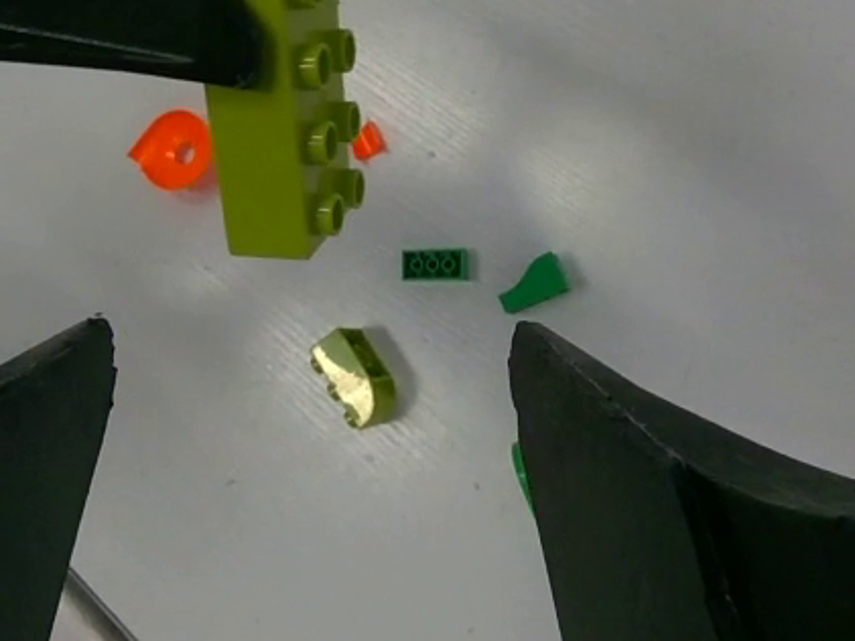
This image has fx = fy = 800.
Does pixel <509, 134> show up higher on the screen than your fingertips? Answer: yes
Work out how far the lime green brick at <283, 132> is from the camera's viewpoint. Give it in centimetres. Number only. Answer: 15.8
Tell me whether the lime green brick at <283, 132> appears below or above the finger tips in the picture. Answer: above
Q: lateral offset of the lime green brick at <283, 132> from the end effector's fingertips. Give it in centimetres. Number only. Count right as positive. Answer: -0.6
